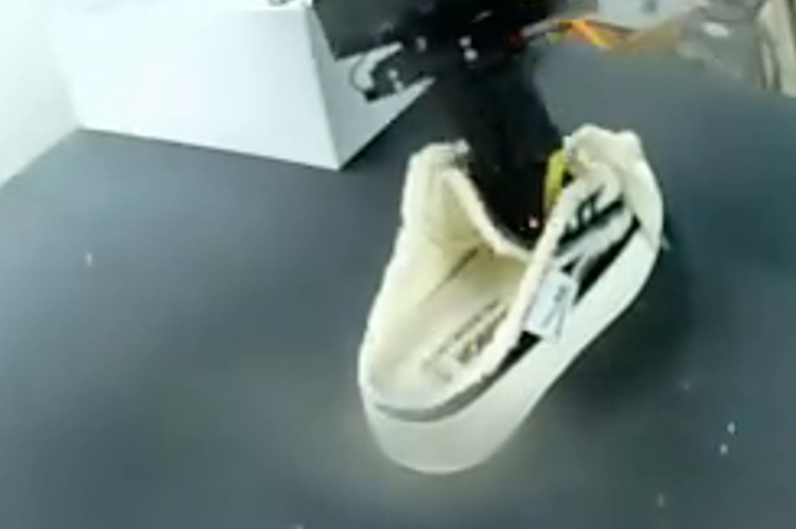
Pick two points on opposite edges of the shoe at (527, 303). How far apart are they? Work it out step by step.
True size ≈ 12.0 cm
Edges: (389, 267), (606, 324)
Apparent size = √((606 − 389)² + (324 − 267)²) = 224 px
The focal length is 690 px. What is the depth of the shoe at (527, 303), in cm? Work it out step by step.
Depth = focal length × true size / apparent size = 690 × 12.0 / 224 = 37.0 cm
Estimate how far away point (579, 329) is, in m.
0.361
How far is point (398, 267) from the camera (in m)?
0.348
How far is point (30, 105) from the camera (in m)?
1.284
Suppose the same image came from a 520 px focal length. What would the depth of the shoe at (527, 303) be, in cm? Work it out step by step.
Depth = focal length × true size / apparent size = 520 × 12.0 / 224 = 27.9 cm
